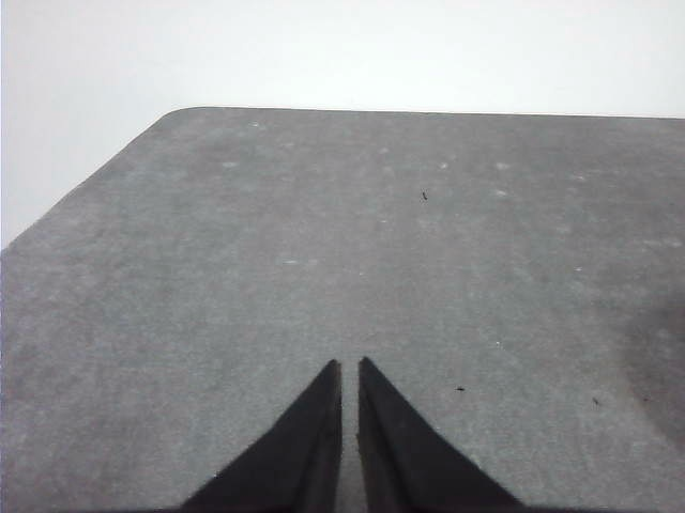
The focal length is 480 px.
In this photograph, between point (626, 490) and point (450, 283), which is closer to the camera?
point (626, 490)

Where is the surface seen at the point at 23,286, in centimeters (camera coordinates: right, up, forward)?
(-23.5, -2.2, 35.0)

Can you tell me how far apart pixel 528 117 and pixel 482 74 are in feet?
0.30

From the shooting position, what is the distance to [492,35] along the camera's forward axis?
0.66 m

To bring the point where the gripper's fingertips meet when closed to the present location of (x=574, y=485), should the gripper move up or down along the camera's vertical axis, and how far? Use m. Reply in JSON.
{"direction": "down", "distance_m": 0.076}

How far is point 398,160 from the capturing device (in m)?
0.56

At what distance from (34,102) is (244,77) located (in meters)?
0.31

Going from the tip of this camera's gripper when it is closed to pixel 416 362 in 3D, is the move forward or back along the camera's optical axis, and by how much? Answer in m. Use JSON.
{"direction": "forward", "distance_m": 0.167}

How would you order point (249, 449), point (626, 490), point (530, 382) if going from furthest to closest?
point (530, 382), point (626, 490), point (249, 449)

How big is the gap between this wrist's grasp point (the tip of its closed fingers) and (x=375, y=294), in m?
0.22

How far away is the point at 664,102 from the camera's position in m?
0.70

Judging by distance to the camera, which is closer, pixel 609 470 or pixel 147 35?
pixel 609 470

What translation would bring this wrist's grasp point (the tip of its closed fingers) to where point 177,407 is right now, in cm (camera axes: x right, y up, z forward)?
(-9.4, -5.1, 13.8)

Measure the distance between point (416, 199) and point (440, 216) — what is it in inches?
1.55

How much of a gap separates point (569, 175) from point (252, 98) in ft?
1.45

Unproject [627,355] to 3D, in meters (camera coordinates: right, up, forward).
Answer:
(0.169, -0.060, 0.298)

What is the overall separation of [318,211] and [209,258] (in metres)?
0.12

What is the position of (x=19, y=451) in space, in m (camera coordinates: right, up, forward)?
(-0.161, -0.095, 0.237)

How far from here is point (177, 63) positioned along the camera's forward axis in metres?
0.68

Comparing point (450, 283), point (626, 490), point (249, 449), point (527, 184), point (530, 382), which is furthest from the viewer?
point (527, 184)

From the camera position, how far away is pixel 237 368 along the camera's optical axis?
0.935 ft

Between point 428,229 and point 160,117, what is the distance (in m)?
0.49

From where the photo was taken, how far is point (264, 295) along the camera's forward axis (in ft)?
1.13

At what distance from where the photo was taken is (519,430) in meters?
0.25

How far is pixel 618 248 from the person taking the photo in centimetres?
40.3

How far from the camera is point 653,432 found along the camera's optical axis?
25.1 centimetres

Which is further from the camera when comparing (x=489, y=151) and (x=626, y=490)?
(x=489, y=151)
